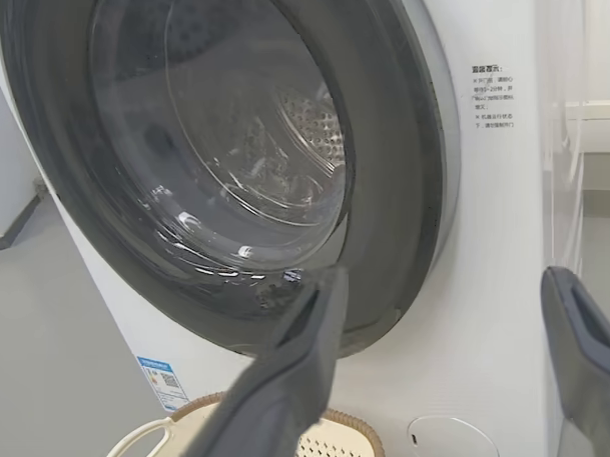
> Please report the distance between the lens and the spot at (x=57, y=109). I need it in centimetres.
Roughly 54.2 centimetres
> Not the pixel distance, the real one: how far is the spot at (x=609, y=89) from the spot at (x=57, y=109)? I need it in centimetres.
Roughly 93.8 centimetres
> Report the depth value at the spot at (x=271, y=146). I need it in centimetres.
Roughly 48.7 centimetres
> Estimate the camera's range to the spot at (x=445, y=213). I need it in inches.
Roughly 13.5 inches
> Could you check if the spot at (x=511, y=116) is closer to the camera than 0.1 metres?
Nope
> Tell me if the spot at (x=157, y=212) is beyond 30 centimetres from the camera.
Yep
